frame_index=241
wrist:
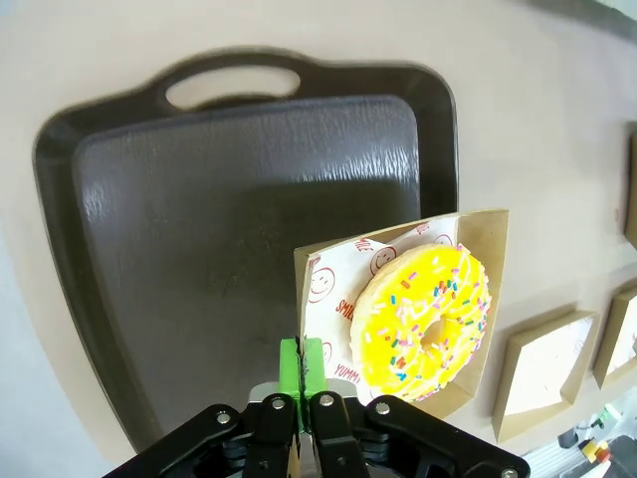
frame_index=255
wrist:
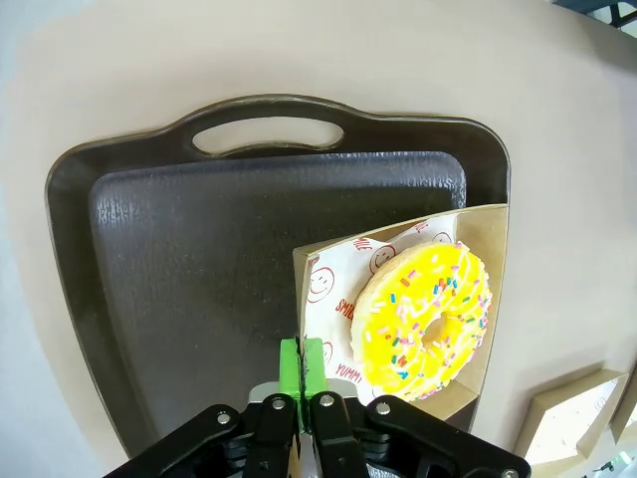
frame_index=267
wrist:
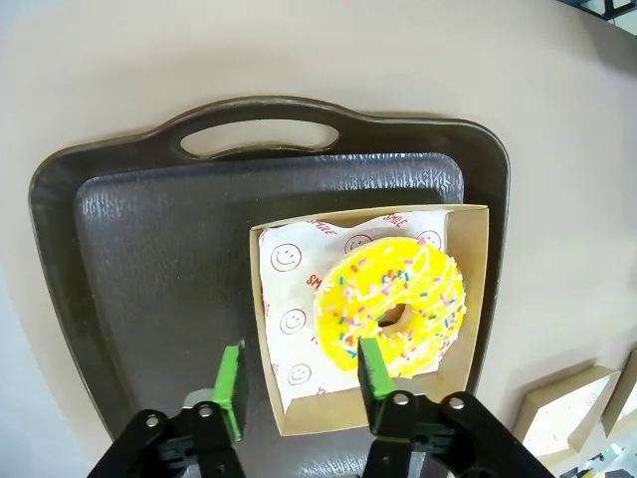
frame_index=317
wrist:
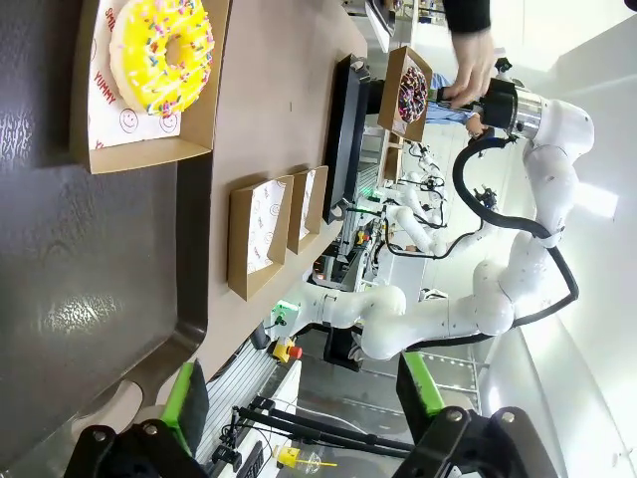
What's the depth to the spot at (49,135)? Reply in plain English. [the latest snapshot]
Maybe 16.4 cm.

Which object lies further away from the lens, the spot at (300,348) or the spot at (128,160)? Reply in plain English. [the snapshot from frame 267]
The spot at (300,348) is further.

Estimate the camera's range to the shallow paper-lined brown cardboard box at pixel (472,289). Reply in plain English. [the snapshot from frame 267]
20.9 cm, roughly.

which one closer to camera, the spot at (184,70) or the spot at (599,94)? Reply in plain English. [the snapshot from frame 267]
Pretty sure it's the spot at (184,70).

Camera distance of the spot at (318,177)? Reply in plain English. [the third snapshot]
Its depth is about 21.0 cm.

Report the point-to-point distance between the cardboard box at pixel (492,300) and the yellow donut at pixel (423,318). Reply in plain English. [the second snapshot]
That's roughly 6.4 cm.

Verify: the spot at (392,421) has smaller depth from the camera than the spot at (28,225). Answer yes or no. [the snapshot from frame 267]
Yes.

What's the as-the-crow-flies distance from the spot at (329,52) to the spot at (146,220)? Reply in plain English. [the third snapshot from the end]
Approximately 15.7 cm.

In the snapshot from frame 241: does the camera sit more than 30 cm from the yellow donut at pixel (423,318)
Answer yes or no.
No.

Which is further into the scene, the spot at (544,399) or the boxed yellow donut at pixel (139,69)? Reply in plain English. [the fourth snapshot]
I'd go with the spot at (544,399).

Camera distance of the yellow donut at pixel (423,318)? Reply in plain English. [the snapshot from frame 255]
It's about 17.6 cm away.

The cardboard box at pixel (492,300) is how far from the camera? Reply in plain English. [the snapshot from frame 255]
The cardboard box at pixel (492,300) sits about 20.6 cm away.

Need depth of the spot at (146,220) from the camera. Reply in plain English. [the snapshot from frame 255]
Estimated at 21.7 cm.

